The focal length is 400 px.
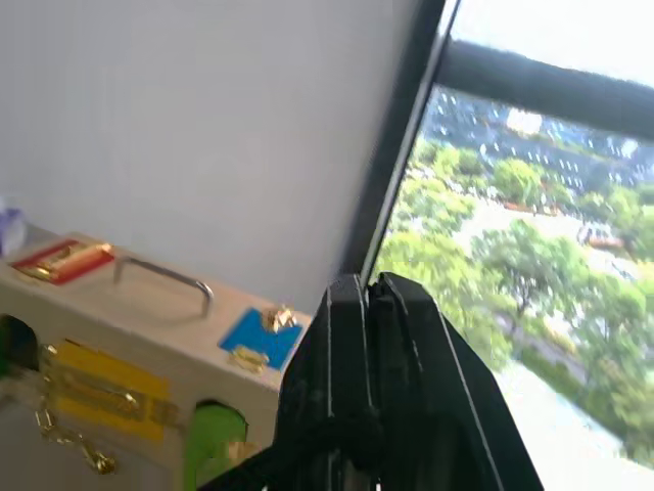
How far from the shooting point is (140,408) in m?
0.36

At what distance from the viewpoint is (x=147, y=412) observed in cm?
35.7

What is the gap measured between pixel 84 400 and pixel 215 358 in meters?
0.14

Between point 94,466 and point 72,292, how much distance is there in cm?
15.1

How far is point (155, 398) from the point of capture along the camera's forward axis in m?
0.35

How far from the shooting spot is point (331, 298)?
0.08m

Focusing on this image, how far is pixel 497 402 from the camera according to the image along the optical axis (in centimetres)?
6.4

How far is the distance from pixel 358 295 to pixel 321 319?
0.01 meters

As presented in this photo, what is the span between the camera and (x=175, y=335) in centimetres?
34.8

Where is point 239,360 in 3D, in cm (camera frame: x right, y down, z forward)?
(-7.0, 9.9, 34.5)

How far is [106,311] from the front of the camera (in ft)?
1.13

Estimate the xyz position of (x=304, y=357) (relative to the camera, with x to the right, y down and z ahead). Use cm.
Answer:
(-0.3, 2.0, 7.3)

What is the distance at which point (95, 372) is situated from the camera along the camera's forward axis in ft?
1.16

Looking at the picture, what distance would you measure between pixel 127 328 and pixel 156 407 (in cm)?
7.7

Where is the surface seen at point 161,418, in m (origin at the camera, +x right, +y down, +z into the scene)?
(-0.142, 0.154, 0.356)

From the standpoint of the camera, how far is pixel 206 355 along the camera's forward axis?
33.8 centimetres
